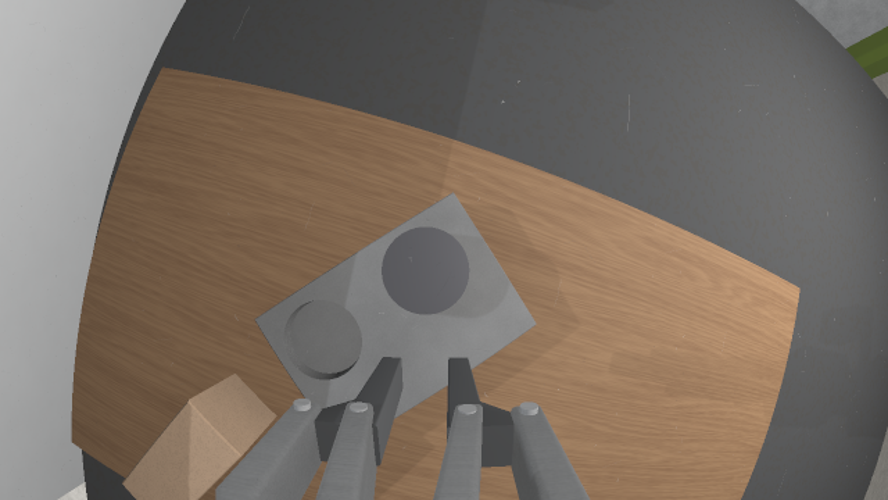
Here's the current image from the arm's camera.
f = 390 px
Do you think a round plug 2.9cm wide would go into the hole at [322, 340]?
Yep.
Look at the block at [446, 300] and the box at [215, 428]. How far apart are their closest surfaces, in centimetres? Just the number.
3.1
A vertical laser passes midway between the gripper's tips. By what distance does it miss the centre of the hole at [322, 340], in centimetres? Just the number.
4.9
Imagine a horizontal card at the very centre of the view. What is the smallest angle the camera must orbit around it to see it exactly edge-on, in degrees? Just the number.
82
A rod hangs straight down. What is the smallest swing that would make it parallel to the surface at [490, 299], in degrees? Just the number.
90
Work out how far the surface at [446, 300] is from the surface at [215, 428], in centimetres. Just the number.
12.6
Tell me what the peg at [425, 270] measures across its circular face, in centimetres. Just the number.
4.2
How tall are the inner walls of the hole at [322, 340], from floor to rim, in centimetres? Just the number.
1.5
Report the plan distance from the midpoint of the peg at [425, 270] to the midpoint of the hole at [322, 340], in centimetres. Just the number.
6.3
